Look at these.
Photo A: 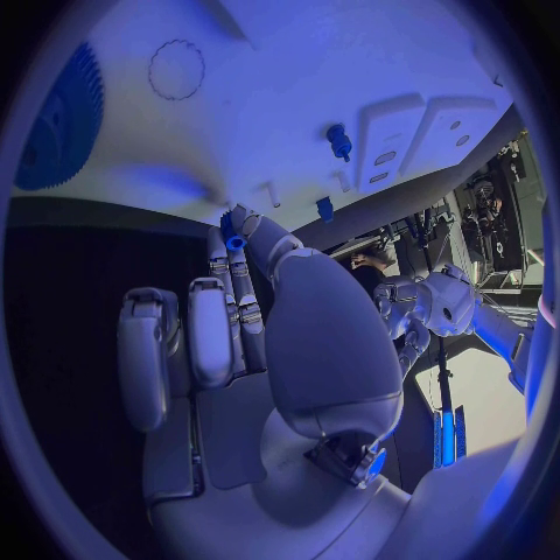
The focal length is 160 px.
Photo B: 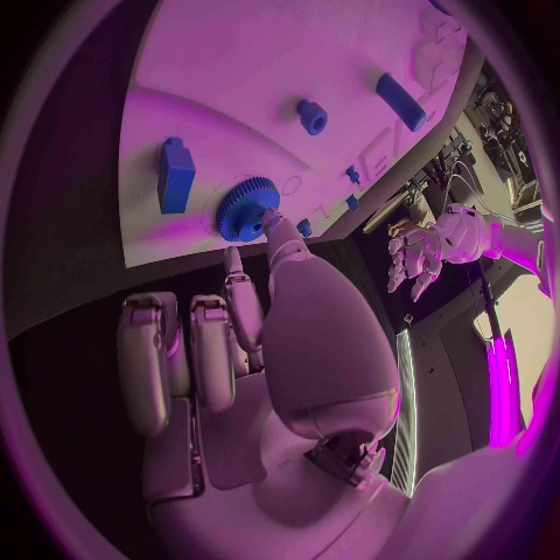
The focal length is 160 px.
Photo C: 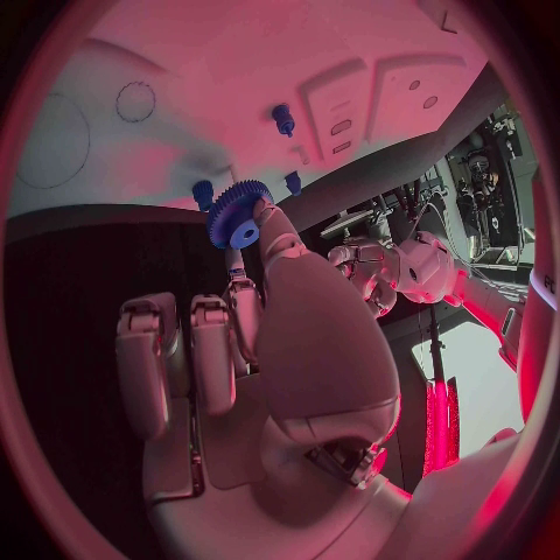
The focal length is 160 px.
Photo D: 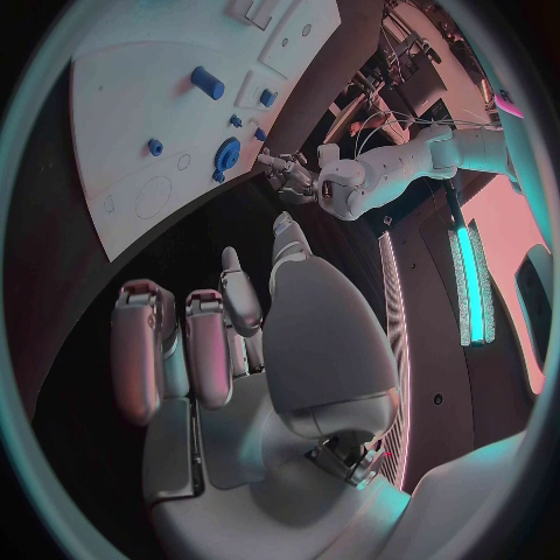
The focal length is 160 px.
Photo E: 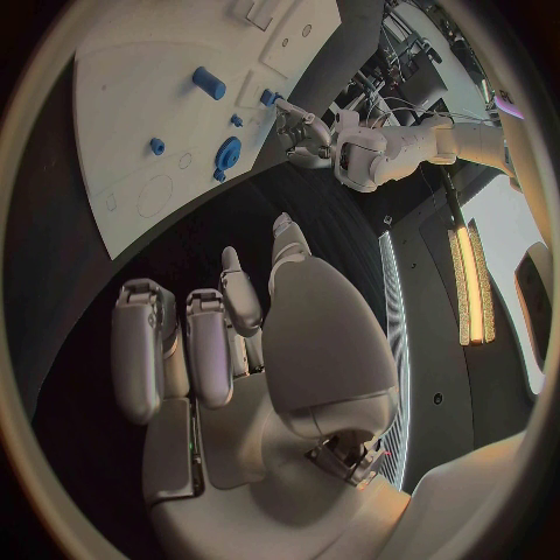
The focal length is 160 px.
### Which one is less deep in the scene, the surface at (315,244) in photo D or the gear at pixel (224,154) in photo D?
gear at pixel (224,154) in photo D

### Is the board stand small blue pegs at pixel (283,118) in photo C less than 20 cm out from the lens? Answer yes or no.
Yes

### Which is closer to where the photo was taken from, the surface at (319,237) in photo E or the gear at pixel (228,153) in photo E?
gear at pixel (228,153) in photo E

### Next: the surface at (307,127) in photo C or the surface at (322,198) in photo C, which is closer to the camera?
surface at (307,127) in photo C

